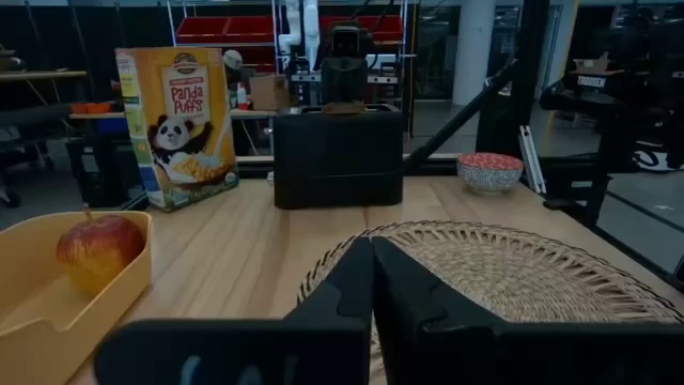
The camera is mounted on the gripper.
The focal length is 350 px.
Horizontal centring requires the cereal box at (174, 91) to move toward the right.
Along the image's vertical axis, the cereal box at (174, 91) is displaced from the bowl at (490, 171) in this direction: up.
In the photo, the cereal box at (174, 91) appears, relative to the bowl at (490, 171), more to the left.
